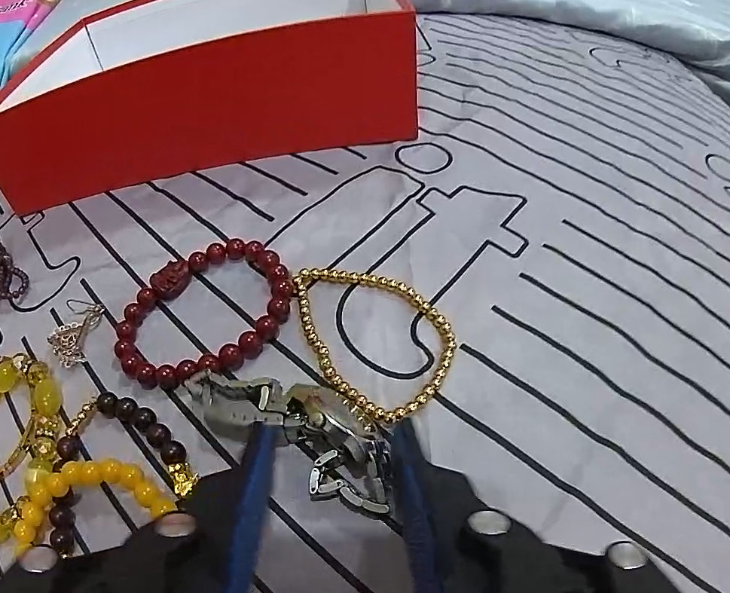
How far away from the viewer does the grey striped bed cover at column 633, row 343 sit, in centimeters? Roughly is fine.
14 centimeters
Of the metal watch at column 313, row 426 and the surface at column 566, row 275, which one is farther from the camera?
The surface at column 566, row 275
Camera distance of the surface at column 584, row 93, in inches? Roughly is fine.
10 inches
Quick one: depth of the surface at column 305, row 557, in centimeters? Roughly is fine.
11 centimeters
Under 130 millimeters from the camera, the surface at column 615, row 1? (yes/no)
No
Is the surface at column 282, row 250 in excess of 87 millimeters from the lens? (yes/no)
Yes
